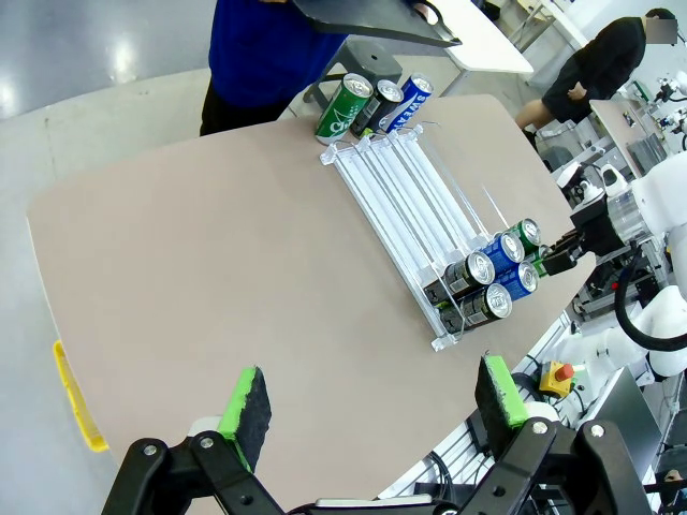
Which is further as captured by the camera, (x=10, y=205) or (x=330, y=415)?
(x=10, y=205)

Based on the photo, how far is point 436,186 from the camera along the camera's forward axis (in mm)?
742

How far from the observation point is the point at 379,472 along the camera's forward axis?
49.1 centimetres

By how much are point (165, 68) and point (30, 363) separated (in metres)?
1.506

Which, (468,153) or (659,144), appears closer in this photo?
(468,153)

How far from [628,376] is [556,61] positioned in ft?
10.930

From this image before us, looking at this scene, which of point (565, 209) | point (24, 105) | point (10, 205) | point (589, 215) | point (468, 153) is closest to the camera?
point (589, 215)

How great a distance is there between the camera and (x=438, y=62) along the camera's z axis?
2754 mm

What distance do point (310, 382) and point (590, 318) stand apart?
247.6cm

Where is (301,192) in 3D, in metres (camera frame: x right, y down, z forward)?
(-0.066, -0.111, 0.606)

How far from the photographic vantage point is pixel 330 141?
66.1 cm

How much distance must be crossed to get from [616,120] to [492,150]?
177.0 cm

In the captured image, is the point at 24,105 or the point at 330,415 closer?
the point at 330,415

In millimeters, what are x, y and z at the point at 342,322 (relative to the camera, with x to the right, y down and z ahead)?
(0, 86, 555)

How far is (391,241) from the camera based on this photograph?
63.8 centimetres

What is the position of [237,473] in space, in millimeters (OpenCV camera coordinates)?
(-26, 52, 83)

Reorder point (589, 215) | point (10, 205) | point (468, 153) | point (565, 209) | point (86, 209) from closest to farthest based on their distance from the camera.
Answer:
point (86, 209), point (589, 215), point (468, 153), point (565, 209), point (10, 205)

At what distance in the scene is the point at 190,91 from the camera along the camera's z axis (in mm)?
1676

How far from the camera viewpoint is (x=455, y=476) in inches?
27.38

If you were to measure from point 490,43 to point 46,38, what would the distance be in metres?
2.236

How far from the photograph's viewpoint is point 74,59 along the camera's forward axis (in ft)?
4.742

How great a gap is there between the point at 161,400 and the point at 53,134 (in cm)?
152.7

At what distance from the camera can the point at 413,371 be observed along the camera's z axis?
575 millimetres
